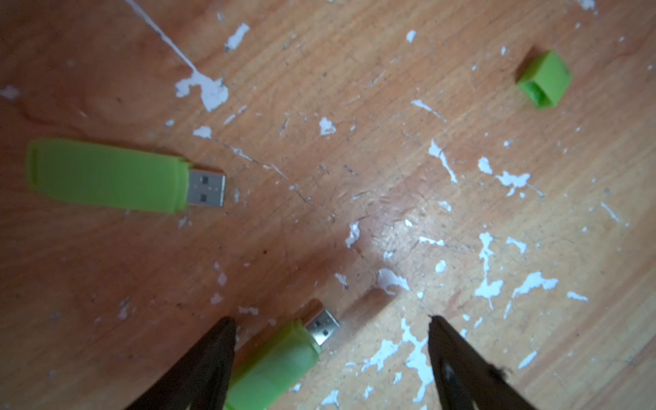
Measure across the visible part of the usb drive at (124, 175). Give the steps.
Physical size ≈ 1.8 cm
Edges: (120, 207), (129, 148)
Size in pixels = √((129 − 120)² + (207 − 148)²) = 60 px
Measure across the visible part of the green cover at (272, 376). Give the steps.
Physical size ≈ 2.0 cm
Edges: (253, 354), (286, 392)
Size in pixels = √((286 − 253)² + (392 − 354)²) = 50 px
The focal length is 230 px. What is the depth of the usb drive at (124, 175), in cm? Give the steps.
Depth = focal length × physical size / size in pixels = 230 × 1.8 / 60 = 6.9 cm
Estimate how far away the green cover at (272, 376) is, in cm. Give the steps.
Depth = focal length × physical size / size in pixels = 230 × 2.0 / 50 = 9.2 cm
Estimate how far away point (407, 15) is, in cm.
9.1
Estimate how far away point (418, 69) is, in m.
0.10
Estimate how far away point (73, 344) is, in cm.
8.3
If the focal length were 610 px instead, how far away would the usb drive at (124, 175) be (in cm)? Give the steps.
Depth = focal length × physical size / size in pixels = 610 × 1.8 / 60 = 18.3 cm
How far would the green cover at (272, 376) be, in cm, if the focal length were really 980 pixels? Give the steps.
Depth = focal length × physical size / size in pixels = 980 × 2.0 / 50 = 39.2 cm
